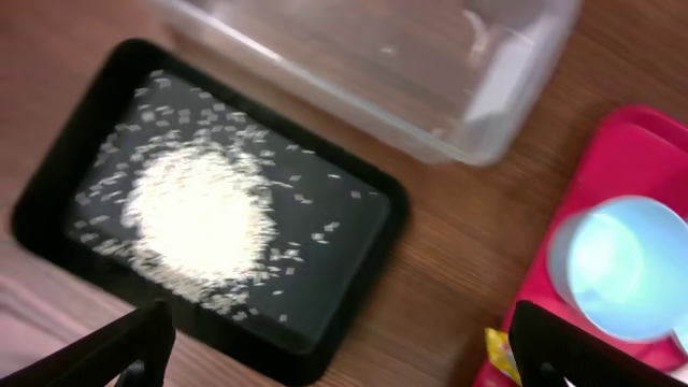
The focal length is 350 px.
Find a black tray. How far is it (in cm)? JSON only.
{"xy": [287, 348], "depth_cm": 30.8}
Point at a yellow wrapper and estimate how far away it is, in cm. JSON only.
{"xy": [500, 355], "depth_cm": 31.4}
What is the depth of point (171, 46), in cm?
31.2
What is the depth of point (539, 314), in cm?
8.3
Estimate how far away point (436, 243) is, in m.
0.326
